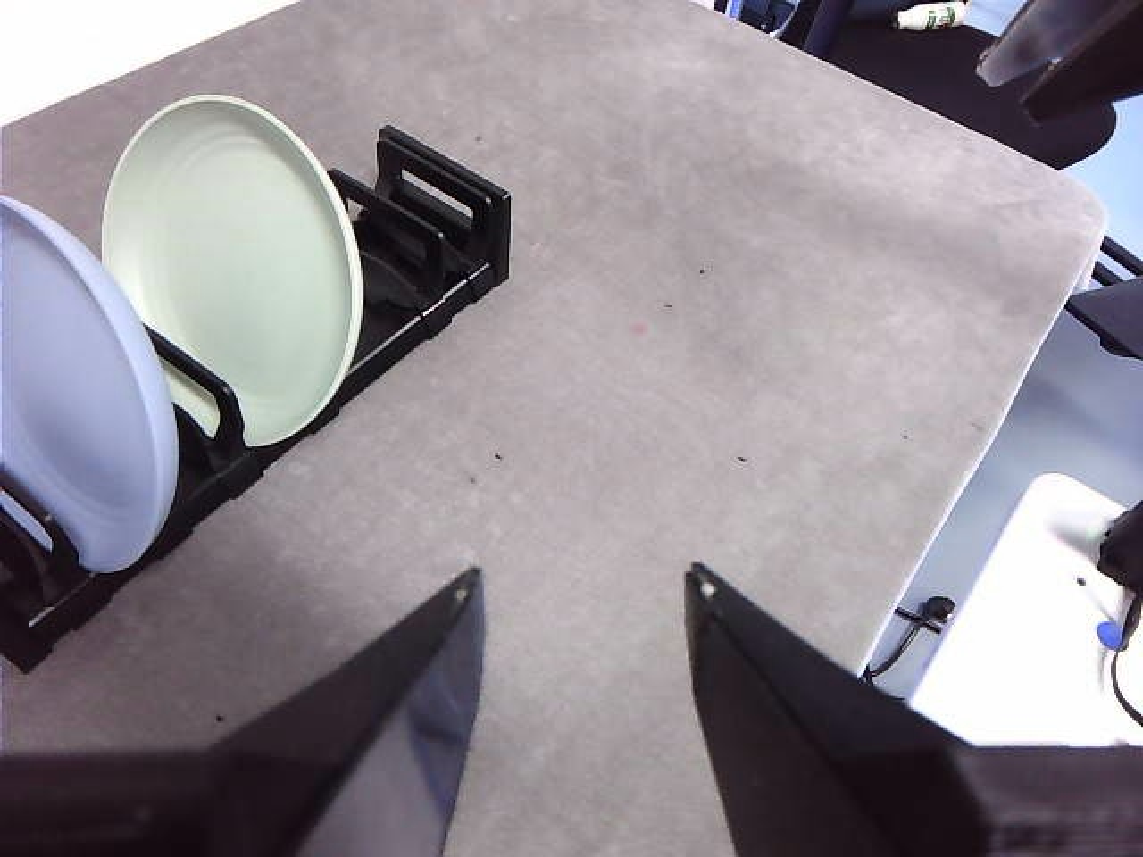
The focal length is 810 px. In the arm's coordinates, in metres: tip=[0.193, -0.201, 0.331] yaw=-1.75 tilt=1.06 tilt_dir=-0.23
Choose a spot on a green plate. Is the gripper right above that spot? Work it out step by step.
Green plate: at (233, 257)
Spot straight below the gripper: below the picture
Offset right in the picture ≈ -0.195 m
Offset up in the picture ≈ 0.329 m
Picture right, in the arm's axes = (cos(yaw), sin(yaw)) = (cos(-1.75), sin(-1.75)) = (-0.178, -0.984)
Picture up, in the arm's axes = (-sin(yaw), cos(yaw)) = (0.984, -0.178)
Move = offset right × picture right + offset up × picture up = -0.195 × (-0.178, -0.984) + 0.329 × (0.984, -0.178) = (0.358, 0.133) m
Goal = tip + move = (0.193, -0.201) + (0.358, 0.133) = (0.551, -0.068) m
Distance to move = √(0.358² + 0.133²) = 0.382 m
Lined up (within 0.02 m)? 0.382 ≥ 0.02, so no
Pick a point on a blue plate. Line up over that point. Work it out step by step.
Blue plate: at (70, 409)
Spot straight below the gripper: below the picture
Offset right in the picture ≈ -0.256 m
Offset up in the picture ≈ 0.222 m
Picture right, in the arm's axes = (cos(yaw), sin(yaw)) = (cos(-1.75), sin(-1.75)) = (-0.178, -0.984)
Picture up, in the arm's axes = (-sin(yaw), cos(yaw)) = (0.984, -0.178)
Move = offset right × picture right + offset up × picture up = -0.256 × (-0.178, -0.984) + 0.222 × (0.984, -0.178) = (0.264, 0.212) m
Goal = tip + move = (0.193, -0.201) + (0.264, 0.212) = (0.457, 0.011) m
Distance to move = √(0.264² + 0.212²) = 0.339 m
Lined up before moving (within 0.02 m)? 0.339 ≥ 0.02, so no
